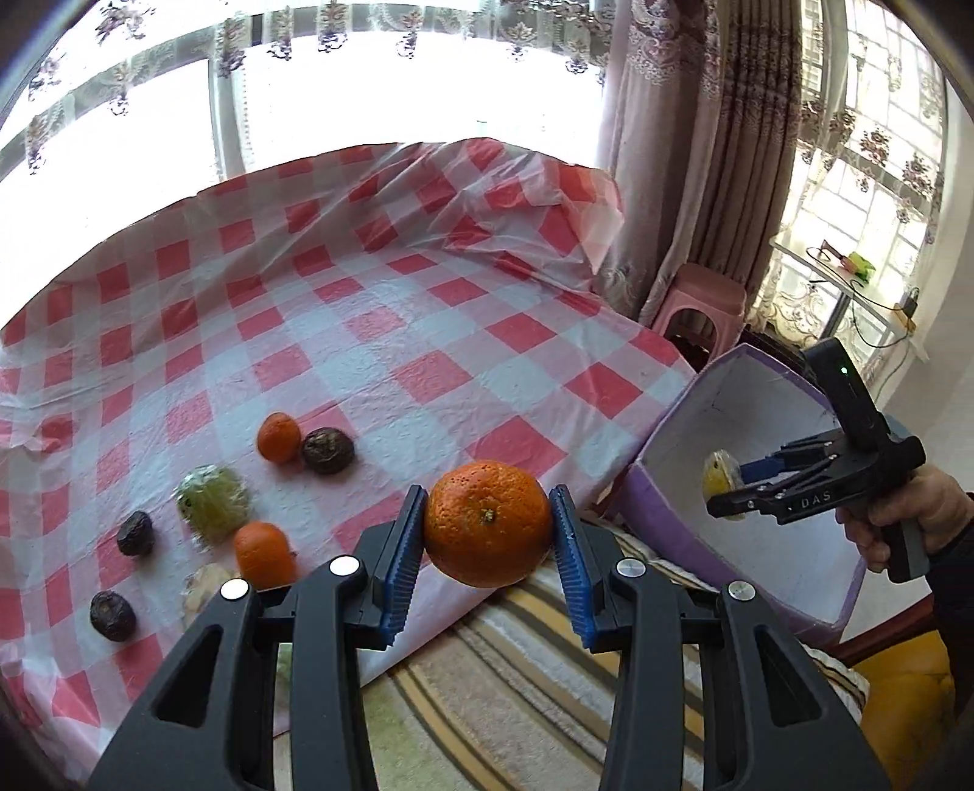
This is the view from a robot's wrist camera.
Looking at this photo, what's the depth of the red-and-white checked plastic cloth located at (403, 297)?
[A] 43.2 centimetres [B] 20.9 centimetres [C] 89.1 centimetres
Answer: A
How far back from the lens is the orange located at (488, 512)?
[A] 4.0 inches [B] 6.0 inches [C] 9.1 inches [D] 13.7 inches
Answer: A
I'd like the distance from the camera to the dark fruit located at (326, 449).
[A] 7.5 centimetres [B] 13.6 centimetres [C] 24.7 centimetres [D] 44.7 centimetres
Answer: C
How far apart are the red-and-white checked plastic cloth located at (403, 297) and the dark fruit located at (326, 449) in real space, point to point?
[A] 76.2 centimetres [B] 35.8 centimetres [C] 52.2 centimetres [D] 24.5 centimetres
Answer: D
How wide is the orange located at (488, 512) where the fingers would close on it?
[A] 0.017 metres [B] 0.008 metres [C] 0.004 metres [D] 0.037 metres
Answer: D
